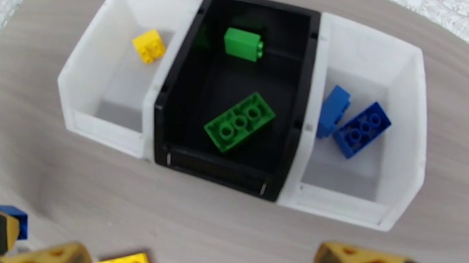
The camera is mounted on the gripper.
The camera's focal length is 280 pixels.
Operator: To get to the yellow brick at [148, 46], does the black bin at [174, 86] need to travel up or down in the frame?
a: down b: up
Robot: b: up
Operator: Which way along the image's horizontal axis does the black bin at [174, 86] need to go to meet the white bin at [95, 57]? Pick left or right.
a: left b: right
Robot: a: left
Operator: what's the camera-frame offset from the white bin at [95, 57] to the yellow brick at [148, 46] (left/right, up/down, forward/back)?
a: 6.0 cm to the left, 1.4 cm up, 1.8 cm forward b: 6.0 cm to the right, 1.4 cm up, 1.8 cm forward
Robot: b: 6.0 cm to the right, 1.4 cm up, 1.8 cm forward
